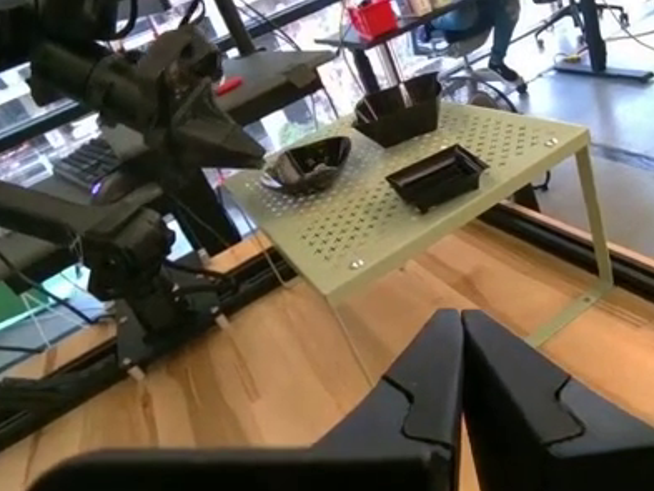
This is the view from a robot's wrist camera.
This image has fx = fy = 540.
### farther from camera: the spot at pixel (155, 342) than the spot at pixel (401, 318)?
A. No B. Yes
B

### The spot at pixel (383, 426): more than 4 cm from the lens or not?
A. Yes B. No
A

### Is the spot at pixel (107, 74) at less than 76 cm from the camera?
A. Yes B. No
A

